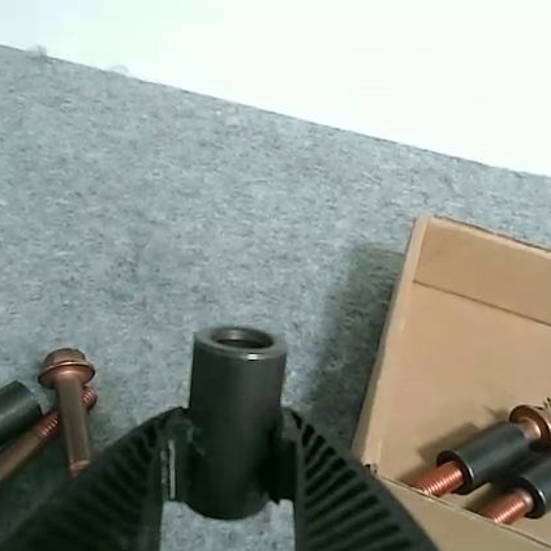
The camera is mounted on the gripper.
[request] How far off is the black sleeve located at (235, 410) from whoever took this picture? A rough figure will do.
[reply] 12 cm
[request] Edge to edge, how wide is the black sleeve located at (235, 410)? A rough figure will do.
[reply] 2 cm
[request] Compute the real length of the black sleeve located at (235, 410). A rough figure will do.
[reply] 4 cm
